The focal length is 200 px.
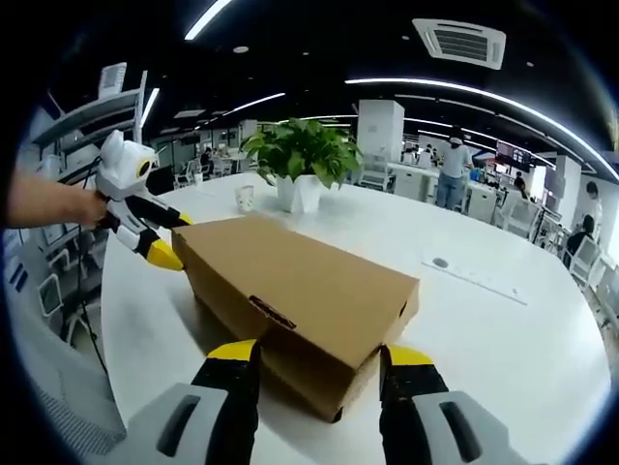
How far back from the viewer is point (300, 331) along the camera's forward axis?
9.8cm

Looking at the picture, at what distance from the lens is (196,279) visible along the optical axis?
18.5cm

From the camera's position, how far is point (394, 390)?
64mm

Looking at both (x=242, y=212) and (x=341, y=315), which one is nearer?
(x=341, y=315)

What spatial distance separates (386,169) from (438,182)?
926 millimetres

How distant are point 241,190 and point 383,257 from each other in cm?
51.3

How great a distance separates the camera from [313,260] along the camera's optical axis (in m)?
0.160

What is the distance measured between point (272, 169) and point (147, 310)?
1.662 ft

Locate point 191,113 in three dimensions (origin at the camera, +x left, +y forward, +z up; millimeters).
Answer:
(3686, 4136, 3959)

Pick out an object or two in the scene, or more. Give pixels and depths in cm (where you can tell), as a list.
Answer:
- box (300, 281): 13.6 cm
- potted green plant (305, 155): 54.2 cm
- cable port (440, 263)
- small white cup (245, 198): 65.4 cm

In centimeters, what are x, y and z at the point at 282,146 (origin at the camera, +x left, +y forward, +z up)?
(10.3, 53.7, 29.9)

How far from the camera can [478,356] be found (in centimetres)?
19.0

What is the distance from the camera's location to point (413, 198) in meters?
2.850

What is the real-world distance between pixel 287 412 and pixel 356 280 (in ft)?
0.495

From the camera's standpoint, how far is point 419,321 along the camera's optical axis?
26.4 cm

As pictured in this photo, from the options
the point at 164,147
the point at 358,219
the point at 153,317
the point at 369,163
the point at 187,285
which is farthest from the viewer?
the point at 164,147

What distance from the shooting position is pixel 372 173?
3.094m

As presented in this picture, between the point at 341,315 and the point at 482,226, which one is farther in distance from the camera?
the point at 482,226
